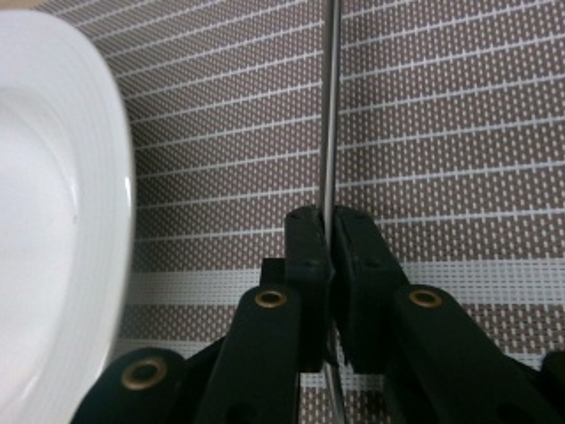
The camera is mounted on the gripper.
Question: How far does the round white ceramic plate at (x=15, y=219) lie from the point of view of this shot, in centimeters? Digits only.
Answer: 16.1

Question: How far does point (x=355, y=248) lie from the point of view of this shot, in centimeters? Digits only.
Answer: 7.9

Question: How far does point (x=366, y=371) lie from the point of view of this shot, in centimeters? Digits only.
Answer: 7.7

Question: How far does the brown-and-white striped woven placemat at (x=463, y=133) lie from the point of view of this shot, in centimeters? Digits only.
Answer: 11.0

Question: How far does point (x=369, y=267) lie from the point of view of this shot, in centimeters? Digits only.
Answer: 7.3

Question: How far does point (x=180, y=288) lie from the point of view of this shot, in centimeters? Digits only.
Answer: 13.2

